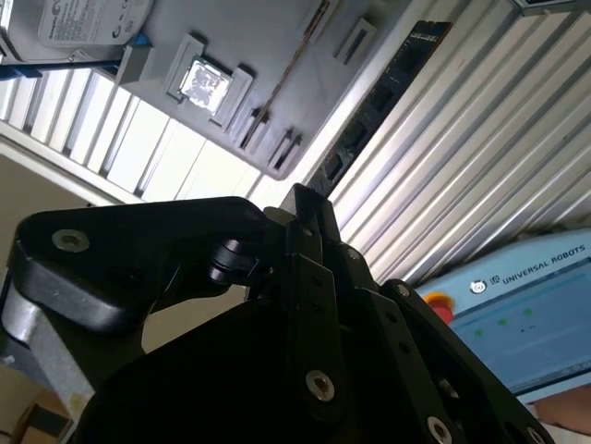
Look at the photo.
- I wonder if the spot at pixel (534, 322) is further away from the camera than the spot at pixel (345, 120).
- yes
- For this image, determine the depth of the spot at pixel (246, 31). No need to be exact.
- about 301 mm
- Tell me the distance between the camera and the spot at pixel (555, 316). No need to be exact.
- about 394 mm
